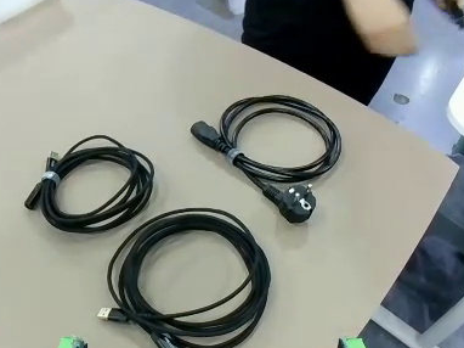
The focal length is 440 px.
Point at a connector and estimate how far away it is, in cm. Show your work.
Pixel: (296, 203)
Edge pixels: (289, 187), (289, 222)
Size in pixels = 222 - 187 = 35 px
Actual size ≈ 3.7 cm
Distance = focal length · actual size / size in pixels = 440 · 3.7 / 35 = 46.5 cm
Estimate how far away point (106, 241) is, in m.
0.481
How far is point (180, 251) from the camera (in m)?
0.470
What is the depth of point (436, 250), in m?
1.131
